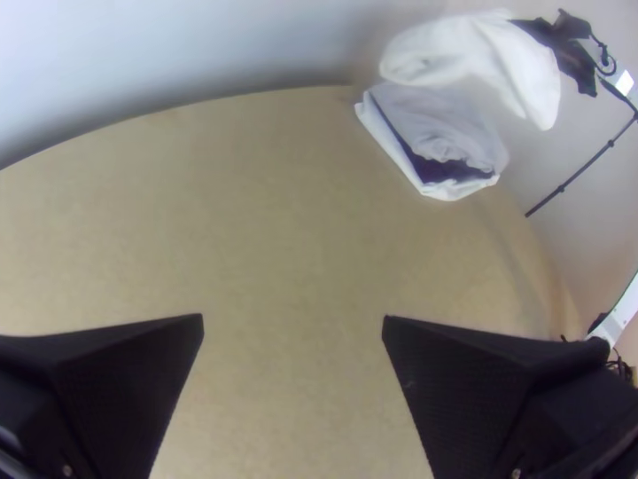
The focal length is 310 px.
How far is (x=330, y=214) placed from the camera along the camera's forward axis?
1.146ft

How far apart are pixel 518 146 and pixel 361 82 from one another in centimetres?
99.9

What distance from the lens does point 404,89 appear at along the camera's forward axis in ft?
1.460

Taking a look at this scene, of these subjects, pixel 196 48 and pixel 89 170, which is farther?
pixel 196 48

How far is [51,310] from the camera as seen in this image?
178 mm

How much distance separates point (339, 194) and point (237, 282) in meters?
0.173

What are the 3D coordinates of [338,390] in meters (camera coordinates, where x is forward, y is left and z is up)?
(0.249, -0.020, -0.134)

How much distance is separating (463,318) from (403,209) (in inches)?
6.57

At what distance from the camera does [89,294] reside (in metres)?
0.201

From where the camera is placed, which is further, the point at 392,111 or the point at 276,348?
the point at 392,111

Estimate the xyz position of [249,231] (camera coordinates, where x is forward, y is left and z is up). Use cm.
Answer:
(29.7, 6.8, 0.8)

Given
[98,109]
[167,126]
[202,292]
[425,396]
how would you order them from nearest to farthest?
[425,396] < [202,292] < [167,126] < [98,109]

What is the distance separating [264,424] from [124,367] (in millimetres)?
194

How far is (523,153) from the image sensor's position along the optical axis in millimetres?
1304

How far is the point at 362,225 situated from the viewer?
0.361 m

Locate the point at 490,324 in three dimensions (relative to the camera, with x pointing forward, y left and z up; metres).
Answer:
(0.372, -0.244, -0.117)

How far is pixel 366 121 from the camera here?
0.472 metres

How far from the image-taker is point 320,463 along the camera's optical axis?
0.208m

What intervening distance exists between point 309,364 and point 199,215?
0.575ft

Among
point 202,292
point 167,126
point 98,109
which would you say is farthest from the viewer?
point 98,109

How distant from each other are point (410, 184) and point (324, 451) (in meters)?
0.374

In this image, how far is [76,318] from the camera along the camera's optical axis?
0.186 metres
